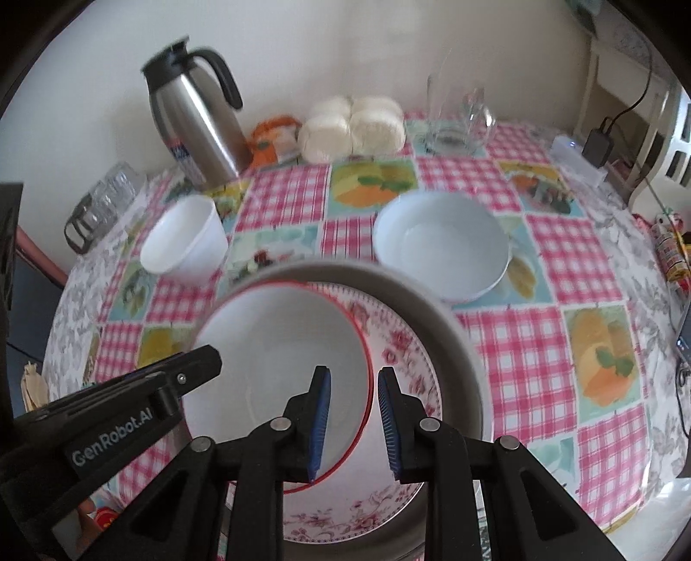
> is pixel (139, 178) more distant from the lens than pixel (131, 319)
yep
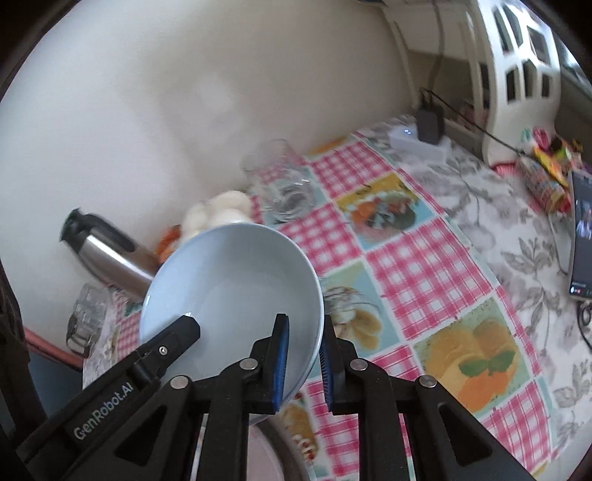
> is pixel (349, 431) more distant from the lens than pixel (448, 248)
nope
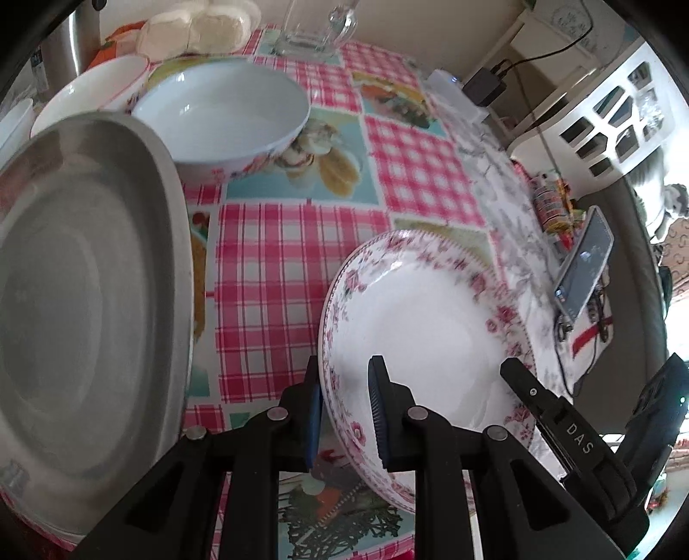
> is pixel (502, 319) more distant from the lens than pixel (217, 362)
yep
